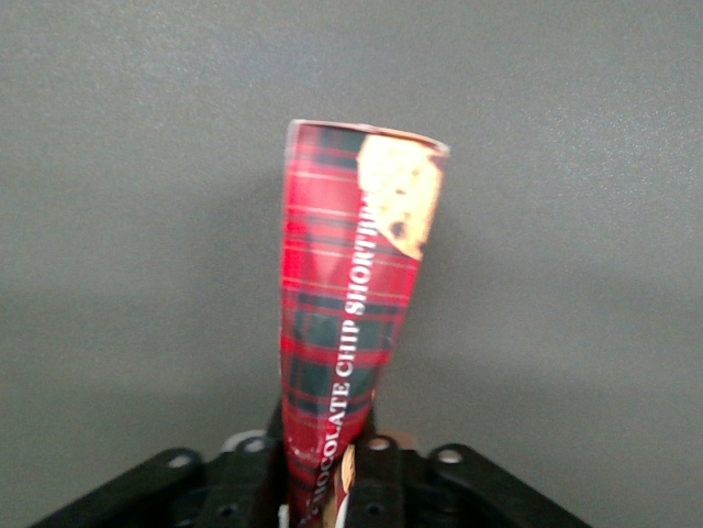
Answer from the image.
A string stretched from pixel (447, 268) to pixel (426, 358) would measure 1.7 inches.
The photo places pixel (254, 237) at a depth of 7.4 inches.
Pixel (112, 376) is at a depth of 7.6 inches.
